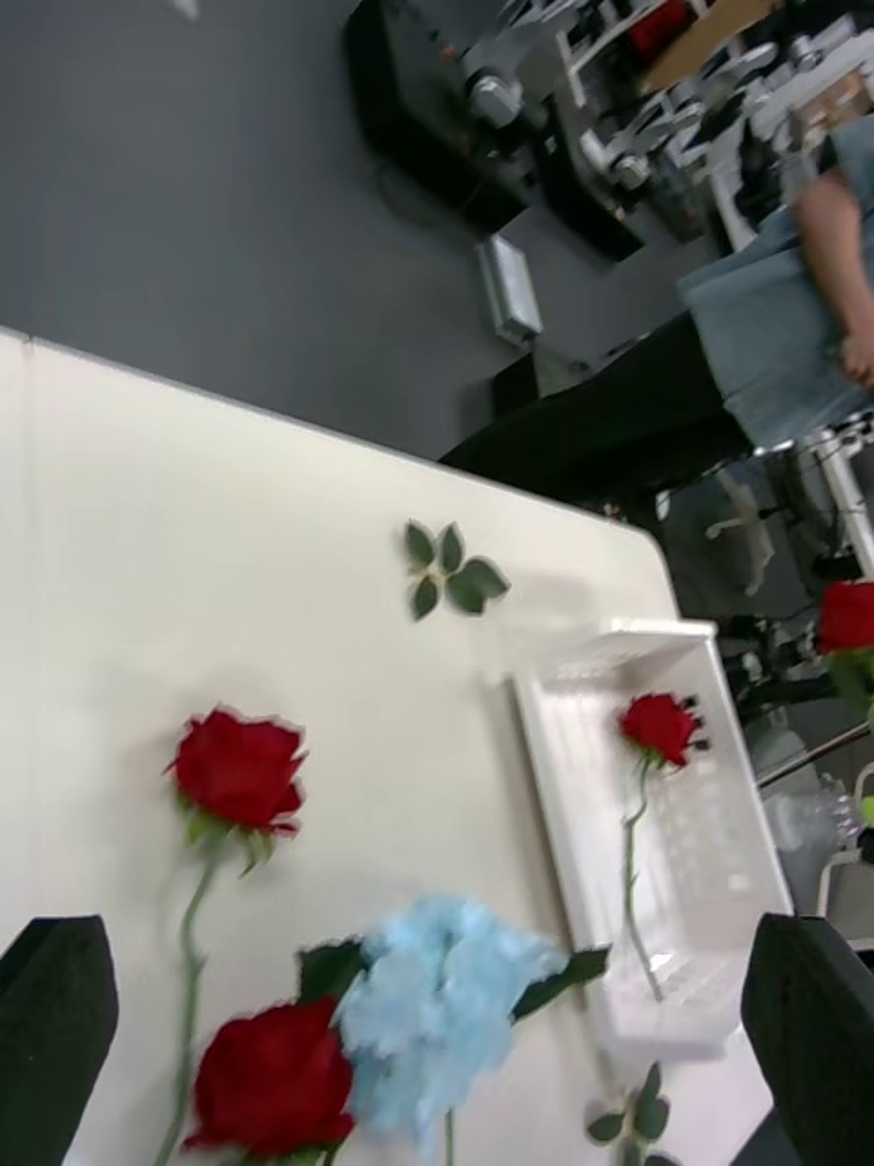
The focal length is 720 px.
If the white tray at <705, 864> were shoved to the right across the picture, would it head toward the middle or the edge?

the edge

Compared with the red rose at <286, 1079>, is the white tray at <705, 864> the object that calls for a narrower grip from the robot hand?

no

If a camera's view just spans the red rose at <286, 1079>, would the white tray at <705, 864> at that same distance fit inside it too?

no

